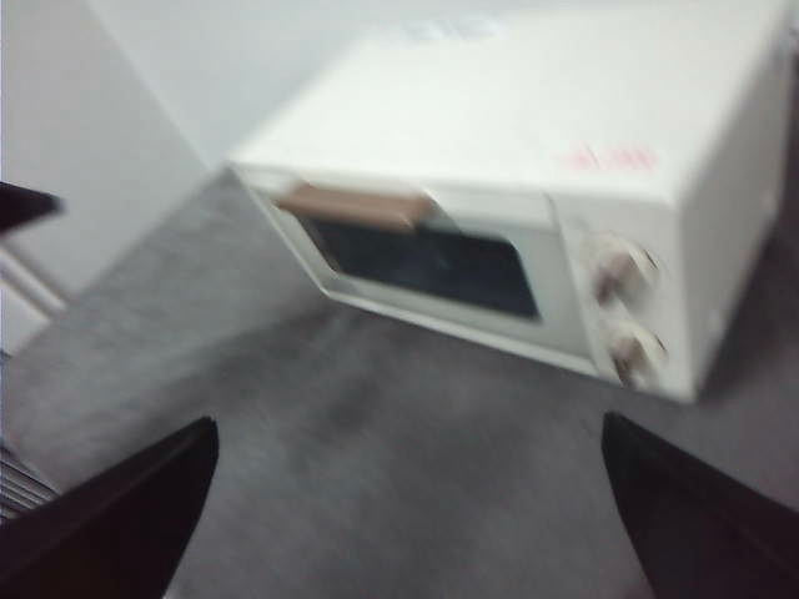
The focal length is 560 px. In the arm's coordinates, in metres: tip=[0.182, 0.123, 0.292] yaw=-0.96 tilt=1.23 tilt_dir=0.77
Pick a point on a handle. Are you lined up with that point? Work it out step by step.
Handle: pixel (392, 212)
Where the gripper would land if lowered straight down: below the image
Offset right in the image ≈ -0.046 m
Offset up in the image ≈ 0.215 m
Image right, in the arm's axes = (cos(yaw), sin(yaw)) = (cos(-0.96), sin(-0.96)) = (0.574, -0.819)
Image up, in the arm's axes = (-sin(yaw), cos(yaw)) = (0.819, 0.574)
Move = offset right × image right + offset up × image up = -0.046 × (0.574, -0.819) + 0.215 × (0.819, 0.574) = (0.150, 0.161) m
Target = tip + move = (0.182, 0.123) + (0.150, 0.161) = (0.332, 0.284) m
Length of the move = √(0.150² + 0.161²) = 0.220 m
Lined up (within 0.02 m)? 0.220 ≥ 0.02, so no
